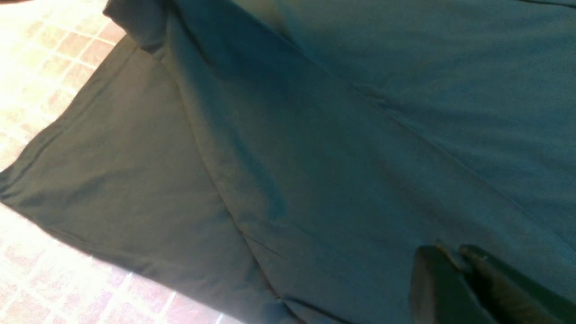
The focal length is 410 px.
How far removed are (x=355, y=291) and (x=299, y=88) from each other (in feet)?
0.692

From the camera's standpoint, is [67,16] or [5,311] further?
[67,16]

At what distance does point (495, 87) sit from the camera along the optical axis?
1.243 feet

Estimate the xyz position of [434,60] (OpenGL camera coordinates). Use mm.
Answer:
(137, 108, -408)

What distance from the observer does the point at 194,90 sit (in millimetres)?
449

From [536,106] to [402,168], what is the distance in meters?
0.129

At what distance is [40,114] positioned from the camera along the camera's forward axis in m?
0.489

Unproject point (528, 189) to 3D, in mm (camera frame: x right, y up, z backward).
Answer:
(186, -16, -330)

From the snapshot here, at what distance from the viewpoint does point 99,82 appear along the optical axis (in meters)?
0.495

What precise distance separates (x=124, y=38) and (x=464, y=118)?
418 mm

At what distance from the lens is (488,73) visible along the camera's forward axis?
38.8cm

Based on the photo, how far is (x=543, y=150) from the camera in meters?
0.342

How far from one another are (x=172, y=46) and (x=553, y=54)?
402 millimetres

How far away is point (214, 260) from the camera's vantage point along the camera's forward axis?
35.7cm

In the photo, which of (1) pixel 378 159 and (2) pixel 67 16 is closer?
(1) pixel 378 159

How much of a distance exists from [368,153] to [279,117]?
0.100 metres

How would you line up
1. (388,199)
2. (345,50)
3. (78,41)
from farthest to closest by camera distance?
(78,41) → (345,50) → (388,199)

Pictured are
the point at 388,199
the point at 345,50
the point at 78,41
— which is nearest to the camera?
the point at 388,199

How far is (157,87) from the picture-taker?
46.8 centimetres

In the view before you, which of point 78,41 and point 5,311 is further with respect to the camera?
point 78,41

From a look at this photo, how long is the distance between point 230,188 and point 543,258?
0.865 ft

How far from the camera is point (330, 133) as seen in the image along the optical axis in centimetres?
39.3

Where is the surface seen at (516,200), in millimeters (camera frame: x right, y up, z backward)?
(176, -24, -328)
